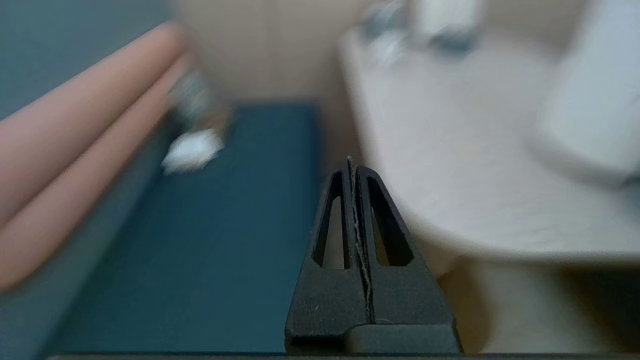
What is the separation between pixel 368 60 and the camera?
989 mm

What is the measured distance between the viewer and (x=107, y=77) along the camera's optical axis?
75.1 cm

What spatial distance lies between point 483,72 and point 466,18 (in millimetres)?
261

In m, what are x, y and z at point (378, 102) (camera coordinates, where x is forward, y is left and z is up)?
(0.747, -0.129, 0.182)

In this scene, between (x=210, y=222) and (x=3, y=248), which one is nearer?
(x=3, y=248)

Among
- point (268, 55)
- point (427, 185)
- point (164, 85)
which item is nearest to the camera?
point (427, 185)

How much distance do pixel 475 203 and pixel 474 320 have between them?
0.833 m

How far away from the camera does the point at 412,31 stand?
1258 mm

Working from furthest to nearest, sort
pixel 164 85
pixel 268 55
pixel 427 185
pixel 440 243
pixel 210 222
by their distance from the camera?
pixel 268 55, pixel 164 85, pixel 210 222, pixel 427 185, pixel 440 243

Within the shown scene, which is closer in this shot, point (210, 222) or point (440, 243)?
point (440, 243)

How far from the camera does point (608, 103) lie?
44.5 cm

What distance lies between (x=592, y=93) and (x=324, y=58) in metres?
1.061

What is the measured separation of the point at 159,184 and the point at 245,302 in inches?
20.69

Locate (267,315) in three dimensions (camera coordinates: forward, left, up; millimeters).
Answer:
(642, 108, -264)

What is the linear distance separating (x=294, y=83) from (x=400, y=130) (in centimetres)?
90.4

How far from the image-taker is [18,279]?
53.6cm

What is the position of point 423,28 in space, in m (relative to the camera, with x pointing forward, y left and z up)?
(1.111, -0.346, 0.523)

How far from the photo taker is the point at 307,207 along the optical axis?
895 mm

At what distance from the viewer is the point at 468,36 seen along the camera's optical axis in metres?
1.073

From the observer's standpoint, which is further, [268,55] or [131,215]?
[268,55]

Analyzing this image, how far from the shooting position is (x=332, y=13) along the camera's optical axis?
1265mm

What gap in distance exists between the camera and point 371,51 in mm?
1061

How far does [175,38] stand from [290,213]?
0.703 metres
